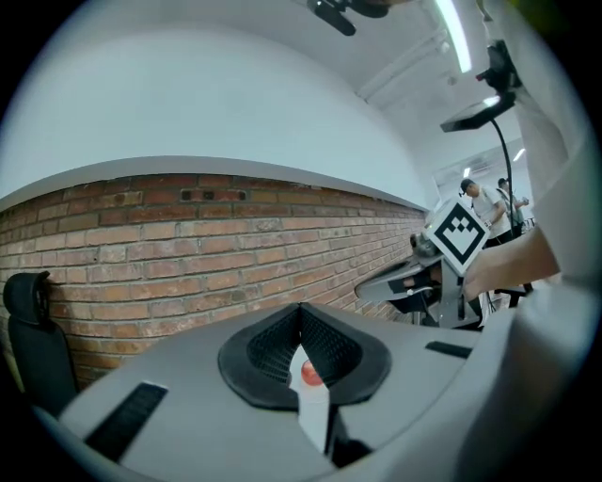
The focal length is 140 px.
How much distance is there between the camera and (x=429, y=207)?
6.725 ft

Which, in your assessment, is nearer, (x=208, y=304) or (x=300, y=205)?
(x=208, y=304)

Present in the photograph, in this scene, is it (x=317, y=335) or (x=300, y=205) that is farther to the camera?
(x=300, y=205)

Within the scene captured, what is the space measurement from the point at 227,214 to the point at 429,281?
53.3cm

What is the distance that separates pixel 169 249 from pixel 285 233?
1.329 feet

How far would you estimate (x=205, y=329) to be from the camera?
0.217 ft

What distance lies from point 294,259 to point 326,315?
483mm

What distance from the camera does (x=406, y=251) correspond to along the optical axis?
50.99 inches

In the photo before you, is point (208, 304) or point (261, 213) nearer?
point (208, 304)

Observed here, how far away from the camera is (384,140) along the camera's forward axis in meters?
1.160

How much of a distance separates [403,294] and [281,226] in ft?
1.544

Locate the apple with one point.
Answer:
(309, 375)

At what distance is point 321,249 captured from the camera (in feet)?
2.124

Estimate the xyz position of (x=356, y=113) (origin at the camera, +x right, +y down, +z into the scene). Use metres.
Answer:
(0.477, -1.068, 0.929)

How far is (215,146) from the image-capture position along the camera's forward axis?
32.2 centimetres

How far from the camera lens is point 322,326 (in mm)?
80

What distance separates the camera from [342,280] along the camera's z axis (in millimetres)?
694

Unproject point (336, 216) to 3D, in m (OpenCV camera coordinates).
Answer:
(0.193, -0.117, 0.738)
